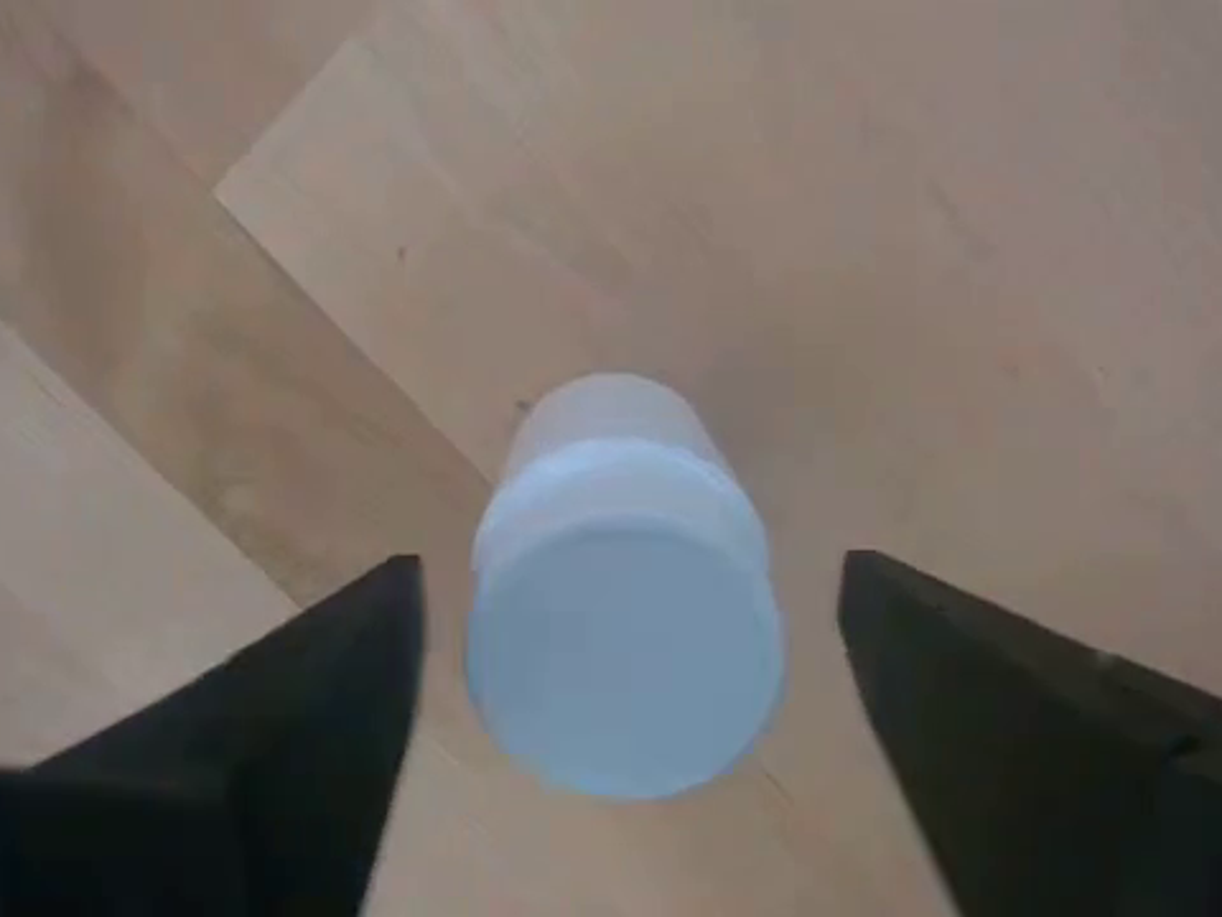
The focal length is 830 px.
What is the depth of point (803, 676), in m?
0.171
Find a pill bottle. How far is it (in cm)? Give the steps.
Position in the image: (622, 612)
Edge pixels: (474, 587), (772, 587)
Size in pixels = 772 - 474 = 298 px
Physical size ≈ 3.6 cm
Depth = focal length * physical size / size in pixels = 830 * 3.6 / 298 = 10.0 cm
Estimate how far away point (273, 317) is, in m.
0.158
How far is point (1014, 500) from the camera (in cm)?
15.7
